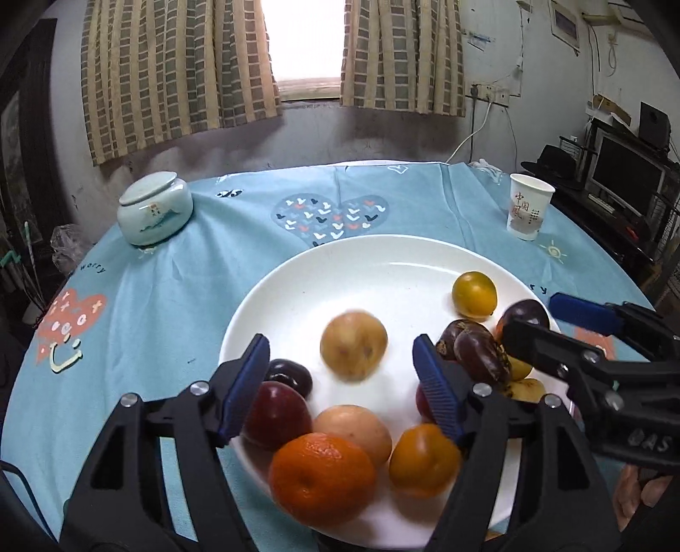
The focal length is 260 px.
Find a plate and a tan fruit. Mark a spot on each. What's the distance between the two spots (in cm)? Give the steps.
Plate: at (272, 297), depth: about 20.5 cm
Tan fruit: at (353, 345), depth: about 14.7 cm
Gap across the image: about 6.6 cm
Depth gap = 20.5 - 14.7 = 5.8 cm
Distance = sqrt(gap across the image^2 + depth gap^2) = sqrt(6.6^2 + 5.8^2) = 8.8 cm
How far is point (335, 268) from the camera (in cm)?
24.1
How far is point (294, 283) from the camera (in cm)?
22.3
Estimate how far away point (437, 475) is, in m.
0.087
